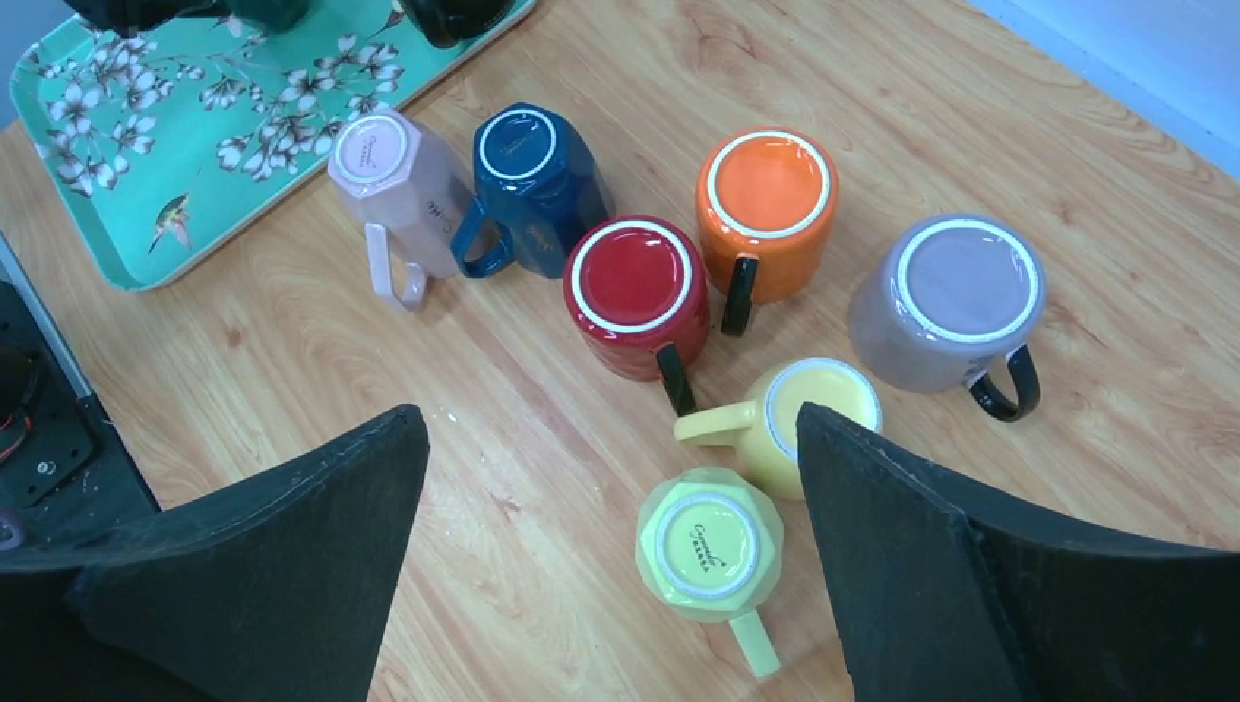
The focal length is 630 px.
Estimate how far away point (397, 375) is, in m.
0.46
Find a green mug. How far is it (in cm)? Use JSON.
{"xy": [708, 522], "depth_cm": 29.8}
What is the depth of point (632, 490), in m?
0.41
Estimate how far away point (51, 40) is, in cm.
58.6
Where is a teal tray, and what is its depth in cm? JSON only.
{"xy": [183, 117], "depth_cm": 55.1}
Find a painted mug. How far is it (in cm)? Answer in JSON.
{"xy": [768, 179], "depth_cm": 36.6}
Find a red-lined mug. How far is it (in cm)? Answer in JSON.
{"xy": [635, 281], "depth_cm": 36.2}
